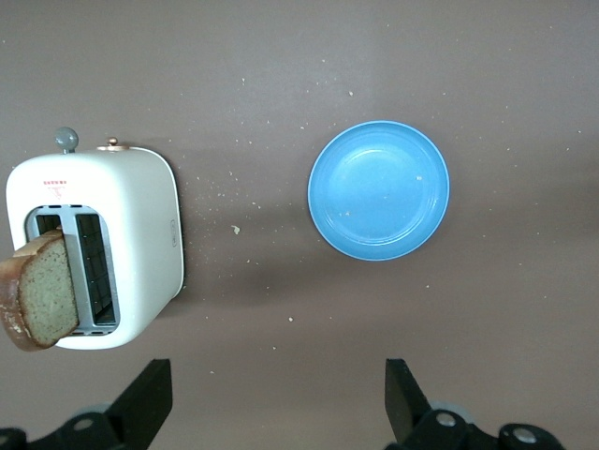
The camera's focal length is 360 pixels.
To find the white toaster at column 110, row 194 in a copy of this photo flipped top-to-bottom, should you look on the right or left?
Left

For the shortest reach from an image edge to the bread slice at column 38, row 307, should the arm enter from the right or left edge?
Left

